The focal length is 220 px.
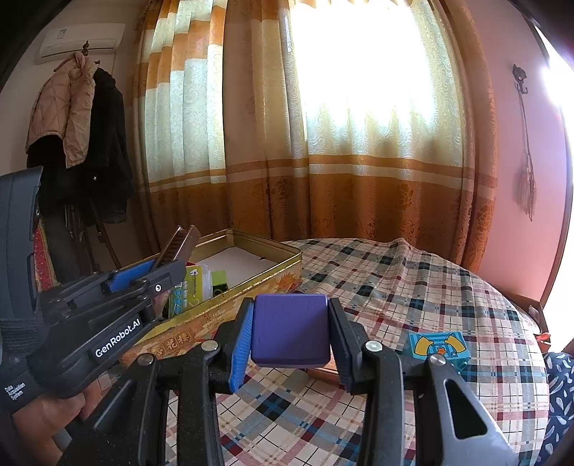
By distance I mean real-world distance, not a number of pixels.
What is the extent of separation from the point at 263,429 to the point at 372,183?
67.5 cm

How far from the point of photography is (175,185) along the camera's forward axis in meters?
1.103

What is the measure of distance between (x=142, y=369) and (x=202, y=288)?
18.7cm

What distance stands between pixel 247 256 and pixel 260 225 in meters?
0.461

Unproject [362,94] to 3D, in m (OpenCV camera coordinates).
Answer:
(0.227, -0.478, 0.543)

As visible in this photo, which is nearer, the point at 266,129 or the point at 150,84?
the point at 266,129

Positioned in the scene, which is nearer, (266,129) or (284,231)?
(266,129)

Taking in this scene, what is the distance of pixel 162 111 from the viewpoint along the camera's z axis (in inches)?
39.58

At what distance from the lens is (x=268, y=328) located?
0.103m

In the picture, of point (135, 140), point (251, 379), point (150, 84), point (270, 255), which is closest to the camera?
point (251, 379)

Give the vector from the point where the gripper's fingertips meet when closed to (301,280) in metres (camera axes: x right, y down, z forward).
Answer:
(0.017, 0.016, 0.207)

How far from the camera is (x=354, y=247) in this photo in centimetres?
43.8

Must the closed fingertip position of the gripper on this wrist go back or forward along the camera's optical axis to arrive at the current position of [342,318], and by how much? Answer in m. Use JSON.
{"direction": "back", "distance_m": 0.035}

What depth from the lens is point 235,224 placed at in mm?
819

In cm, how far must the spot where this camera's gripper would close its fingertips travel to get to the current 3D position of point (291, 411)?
10.5

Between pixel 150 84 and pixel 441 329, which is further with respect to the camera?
pixel 150 84

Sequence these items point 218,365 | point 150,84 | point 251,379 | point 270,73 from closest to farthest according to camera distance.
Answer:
point 218,365, point 251,379, point 270,73, point 150,84

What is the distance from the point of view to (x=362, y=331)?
8.5 cm

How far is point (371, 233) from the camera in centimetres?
69.7

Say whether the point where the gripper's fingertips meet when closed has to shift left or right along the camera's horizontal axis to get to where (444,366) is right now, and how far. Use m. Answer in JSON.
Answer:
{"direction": "right", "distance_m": 0.054}

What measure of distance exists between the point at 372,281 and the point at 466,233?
426mm

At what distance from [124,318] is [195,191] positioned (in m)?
1.080

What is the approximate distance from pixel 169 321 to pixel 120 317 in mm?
110

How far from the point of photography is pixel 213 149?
0.876 metres

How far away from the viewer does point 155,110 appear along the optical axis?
40.41 inches

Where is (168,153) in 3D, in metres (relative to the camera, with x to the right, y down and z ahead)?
(-0.717, -0.553, 1.073)

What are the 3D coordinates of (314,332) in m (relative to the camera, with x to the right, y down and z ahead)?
(0.012, 0.041, 0.101)
